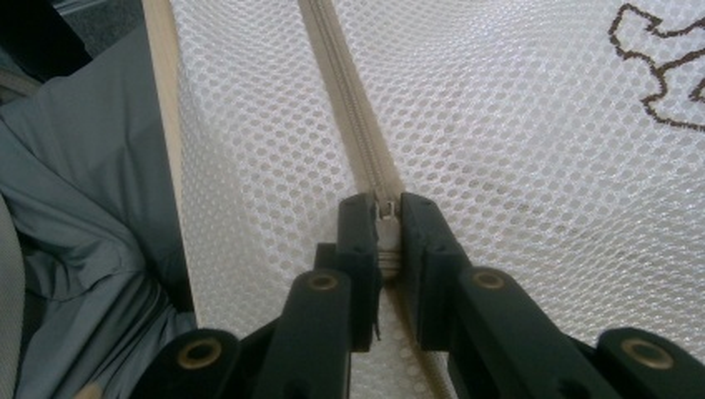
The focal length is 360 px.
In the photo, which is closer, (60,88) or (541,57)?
(541,57)

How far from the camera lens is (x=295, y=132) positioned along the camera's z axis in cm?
10.9

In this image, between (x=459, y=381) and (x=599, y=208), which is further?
(x=599, y=208)

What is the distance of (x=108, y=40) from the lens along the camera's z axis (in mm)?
995

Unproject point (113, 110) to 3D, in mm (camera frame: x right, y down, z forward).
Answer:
(-163, -62, 246)

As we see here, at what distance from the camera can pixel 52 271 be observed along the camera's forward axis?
234mm

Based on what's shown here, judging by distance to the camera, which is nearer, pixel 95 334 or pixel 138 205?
pixel 95 334

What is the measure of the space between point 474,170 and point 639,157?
61 millimetres

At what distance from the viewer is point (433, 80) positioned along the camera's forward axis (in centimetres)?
12.3

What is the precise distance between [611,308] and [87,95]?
316 millimetres

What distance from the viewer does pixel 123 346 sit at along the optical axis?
0.765 ft

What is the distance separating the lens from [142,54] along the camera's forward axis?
25.1 centimetres

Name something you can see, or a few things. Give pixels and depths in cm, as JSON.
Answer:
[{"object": "small pale zip slider", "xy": [386, 225], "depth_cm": 9.7}]

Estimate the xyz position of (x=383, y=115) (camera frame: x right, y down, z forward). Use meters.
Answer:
(0.010, -0.027, 0.117)

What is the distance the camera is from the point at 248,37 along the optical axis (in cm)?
13.3

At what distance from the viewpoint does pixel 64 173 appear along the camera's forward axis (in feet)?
0.781

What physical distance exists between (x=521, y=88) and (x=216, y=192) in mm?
102

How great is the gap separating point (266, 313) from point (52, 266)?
216mm
